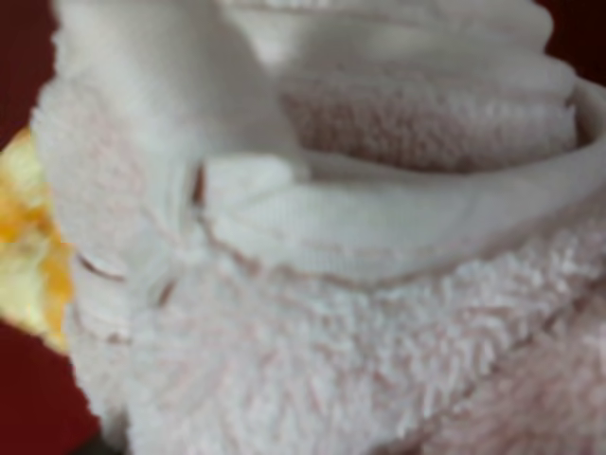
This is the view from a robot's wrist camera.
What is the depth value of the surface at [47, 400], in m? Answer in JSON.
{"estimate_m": 0.329}
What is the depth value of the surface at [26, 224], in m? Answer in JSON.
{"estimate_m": 0.267}
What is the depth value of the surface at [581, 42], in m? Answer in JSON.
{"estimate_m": 0.224}
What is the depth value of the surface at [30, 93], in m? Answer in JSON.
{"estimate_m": 0.278}
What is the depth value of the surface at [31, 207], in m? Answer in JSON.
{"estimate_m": 0.263}
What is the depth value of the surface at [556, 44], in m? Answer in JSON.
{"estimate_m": 0.226}
